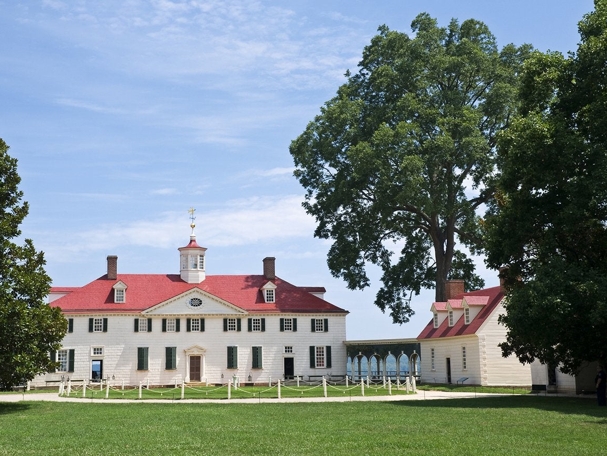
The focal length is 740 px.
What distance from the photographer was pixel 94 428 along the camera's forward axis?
62.9 feet

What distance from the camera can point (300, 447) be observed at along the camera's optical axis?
1494 centimetres

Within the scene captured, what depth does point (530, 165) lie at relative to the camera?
26.5m

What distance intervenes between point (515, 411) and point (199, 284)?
113 feet

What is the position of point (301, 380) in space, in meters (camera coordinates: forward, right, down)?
(47.87, -0.12, 9.85)

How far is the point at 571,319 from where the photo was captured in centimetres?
2534

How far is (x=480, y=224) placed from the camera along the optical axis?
44.5 metres

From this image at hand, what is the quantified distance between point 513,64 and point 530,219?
22.7m

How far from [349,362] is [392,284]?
95.9 ft

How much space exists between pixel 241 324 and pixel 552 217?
28.7 m

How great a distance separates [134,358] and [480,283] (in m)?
23.5

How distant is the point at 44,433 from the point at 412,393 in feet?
67.3

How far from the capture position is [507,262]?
28636 millimetres

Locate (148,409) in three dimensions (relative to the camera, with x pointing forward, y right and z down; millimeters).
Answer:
(25852, -5394, 6306)

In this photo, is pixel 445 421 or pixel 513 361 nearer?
pixel 445 421

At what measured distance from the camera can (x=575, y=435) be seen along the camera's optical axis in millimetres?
16540

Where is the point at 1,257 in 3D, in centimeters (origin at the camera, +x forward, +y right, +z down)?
(2656, -1083, 106)

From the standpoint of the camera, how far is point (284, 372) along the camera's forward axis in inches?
2008

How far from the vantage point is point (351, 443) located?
51.1ft

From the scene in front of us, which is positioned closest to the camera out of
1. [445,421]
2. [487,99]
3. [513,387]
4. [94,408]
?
[445,421]

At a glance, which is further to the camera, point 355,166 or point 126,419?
point 355,166

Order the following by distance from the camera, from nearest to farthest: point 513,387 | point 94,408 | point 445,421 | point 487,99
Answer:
point 445,421, point 94,408, point 513,387, point 487,99

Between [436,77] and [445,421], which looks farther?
[436,77]
